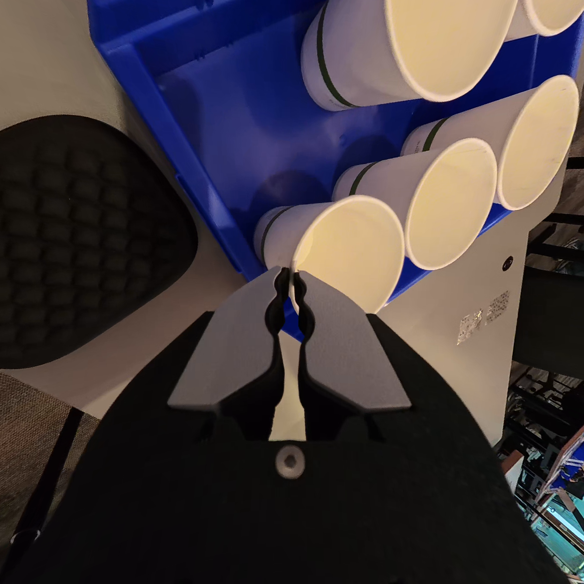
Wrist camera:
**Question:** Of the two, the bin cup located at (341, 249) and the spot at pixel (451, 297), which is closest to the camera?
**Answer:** The bin cup located at (341, 249), by the look of it.

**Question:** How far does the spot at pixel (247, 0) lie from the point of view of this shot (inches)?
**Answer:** The spot at pixel (247, 0) sits about 5.4 inches away.

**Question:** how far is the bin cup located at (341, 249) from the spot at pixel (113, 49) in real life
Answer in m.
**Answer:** Best guess: 0.161 meters.

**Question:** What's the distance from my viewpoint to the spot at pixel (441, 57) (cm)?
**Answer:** Depth: 13.4 centimeters.

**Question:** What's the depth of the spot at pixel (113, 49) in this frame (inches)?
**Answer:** I'd estimate 4.6 inches.

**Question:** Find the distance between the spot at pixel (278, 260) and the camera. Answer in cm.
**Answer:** Around 16.2 centimeters.

